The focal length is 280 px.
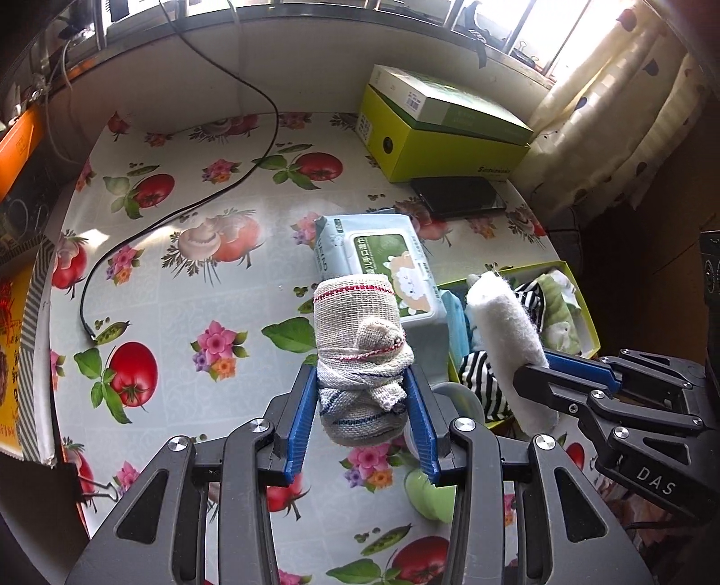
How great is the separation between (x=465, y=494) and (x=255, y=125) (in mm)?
515

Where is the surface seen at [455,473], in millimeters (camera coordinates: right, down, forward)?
(28, 49, 65)

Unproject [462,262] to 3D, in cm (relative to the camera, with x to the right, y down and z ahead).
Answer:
(13.5, -5.1, 34.0)

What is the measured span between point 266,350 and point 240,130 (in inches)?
14.63

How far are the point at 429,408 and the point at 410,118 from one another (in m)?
0.332

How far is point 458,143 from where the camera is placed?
33.1 cm

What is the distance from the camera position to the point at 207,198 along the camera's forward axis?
0.298 meters

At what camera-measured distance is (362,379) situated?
10.8 cm

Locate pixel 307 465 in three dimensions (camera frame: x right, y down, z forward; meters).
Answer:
(-0.046, 0.146, 0.214)

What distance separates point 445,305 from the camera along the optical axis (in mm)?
255

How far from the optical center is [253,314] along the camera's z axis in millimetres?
259

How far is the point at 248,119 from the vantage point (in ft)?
1.218

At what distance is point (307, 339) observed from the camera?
0.261m

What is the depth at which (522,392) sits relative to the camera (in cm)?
12.2

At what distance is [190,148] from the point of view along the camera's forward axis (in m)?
0.336

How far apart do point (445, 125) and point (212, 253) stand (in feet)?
1.067

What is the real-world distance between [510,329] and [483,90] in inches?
21.47

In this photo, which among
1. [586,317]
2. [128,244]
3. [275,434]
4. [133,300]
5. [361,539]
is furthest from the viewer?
[586,317]

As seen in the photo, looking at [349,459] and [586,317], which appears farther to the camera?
[586,317]

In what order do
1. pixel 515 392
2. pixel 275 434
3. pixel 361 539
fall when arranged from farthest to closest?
pixel 361 539, pixel 515 392, pixel 275 434

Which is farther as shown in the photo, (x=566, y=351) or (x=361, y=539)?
(x=566, y=351)

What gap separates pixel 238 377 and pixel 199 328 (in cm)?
6.4

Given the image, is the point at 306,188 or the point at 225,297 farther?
the point at 306,188
